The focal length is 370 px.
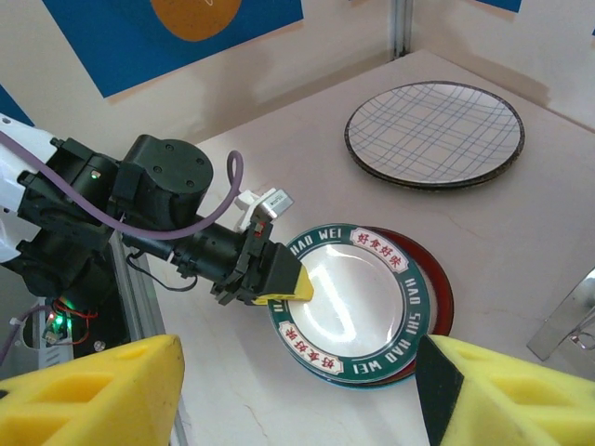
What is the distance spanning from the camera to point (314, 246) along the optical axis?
0.439m

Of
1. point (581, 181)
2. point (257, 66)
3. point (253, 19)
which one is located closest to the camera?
point (581, 181)

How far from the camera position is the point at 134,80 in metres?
0.656

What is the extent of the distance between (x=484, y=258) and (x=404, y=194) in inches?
5.76

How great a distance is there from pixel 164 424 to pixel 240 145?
652 millimetres

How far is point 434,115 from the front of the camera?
23.85 inches

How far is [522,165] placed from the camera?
54.6 centimetres

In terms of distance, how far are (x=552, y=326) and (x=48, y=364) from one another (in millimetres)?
581

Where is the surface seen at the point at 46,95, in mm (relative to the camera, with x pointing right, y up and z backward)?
(-419, 215, -607)

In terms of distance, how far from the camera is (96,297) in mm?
485

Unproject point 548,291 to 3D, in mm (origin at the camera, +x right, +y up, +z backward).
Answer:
(291, -79, -417)

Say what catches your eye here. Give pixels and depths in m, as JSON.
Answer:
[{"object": "red plate", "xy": [442, 288], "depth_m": 0.408}]

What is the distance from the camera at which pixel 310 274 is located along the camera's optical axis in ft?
1.398

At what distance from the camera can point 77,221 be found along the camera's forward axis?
308 millimetres

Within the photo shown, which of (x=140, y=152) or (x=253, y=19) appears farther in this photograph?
(x=253, y=19)

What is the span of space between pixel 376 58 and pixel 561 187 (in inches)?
20.99

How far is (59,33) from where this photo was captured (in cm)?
56.4

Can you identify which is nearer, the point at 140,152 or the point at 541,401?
the point at 541,401
